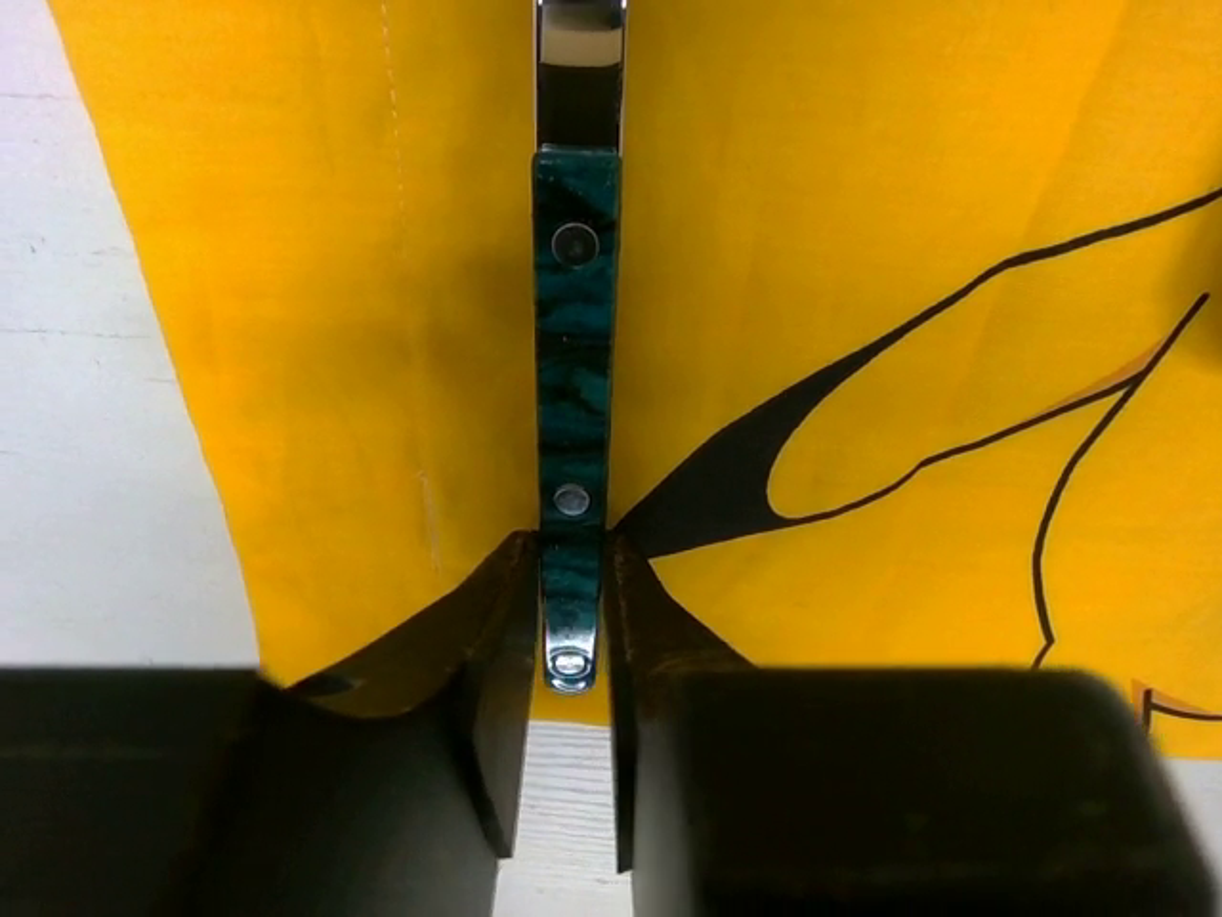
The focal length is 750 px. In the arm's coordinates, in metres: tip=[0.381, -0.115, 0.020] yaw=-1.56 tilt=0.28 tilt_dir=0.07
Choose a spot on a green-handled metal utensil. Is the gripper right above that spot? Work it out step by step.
Green-handled metal utensil: at (573, 383)
Where the gripper would land: (569, 550)
Gap right in the image ≈ 0.002 m
Gap up in the image ≈ 0.042 m
Image right, in the arm's axes = (cos(yaw), sin(yaw)) = (cos(-1.56), sin(-1.56)) = (0.011, -1.000)
Image up, in the arm's axes = (-sin(yaw), cos(yaw)) = (1.000, 0.011)
Move = gap right × image right + gap up × image up = 0.002 × (0.011, -1.000) + 0.042 × (1.000, 0.011) = (0.042, -0.002) m
Goal = tip + move = (0.381, -0.115) + (0.042, -0.002) = (0.423, -0.117) m
Length of the move = √(0.042² + (-0.002)²) = 0.042 m
Lined up (within 0.02 m)? 0.042 ≥ 0.02, so no
